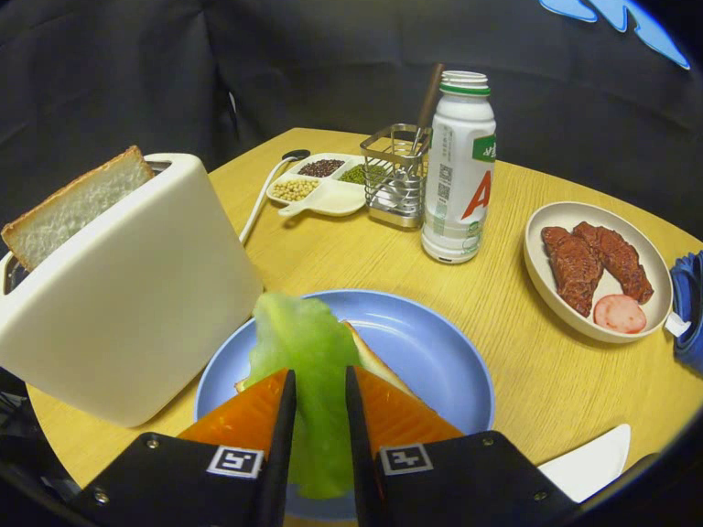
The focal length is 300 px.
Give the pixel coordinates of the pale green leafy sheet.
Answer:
(308, 352)

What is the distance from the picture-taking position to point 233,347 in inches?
8.03

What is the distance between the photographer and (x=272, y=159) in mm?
543

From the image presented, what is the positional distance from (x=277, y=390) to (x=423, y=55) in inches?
23.71

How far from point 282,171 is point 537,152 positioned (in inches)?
18.95

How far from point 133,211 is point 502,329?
0.968ft

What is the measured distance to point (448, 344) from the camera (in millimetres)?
209

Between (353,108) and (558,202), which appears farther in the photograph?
(353,108)

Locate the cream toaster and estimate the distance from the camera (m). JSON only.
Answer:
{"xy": [123, 297], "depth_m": 0.144}

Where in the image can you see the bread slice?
(370, 358)

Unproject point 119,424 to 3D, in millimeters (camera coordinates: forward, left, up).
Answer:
(152, 182, -155)

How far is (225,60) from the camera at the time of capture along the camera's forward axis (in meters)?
0.599

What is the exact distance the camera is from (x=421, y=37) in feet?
1.243

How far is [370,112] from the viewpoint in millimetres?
563

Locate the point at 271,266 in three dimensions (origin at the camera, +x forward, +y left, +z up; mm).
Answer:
(326, 89, -4)

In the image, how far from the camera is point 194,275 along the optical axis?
19.2 cm

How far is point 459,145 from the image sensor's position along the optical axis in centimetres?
20.2

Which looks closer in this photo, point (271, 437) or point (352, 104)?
point (271, 437)

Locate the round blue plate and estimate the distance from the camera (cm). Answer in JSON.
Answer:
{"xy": [434, 352], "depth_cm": 21.4}

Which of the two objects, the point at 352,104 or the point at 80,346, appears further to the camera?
the point at 352,104

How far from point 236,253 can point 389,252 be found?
166mm
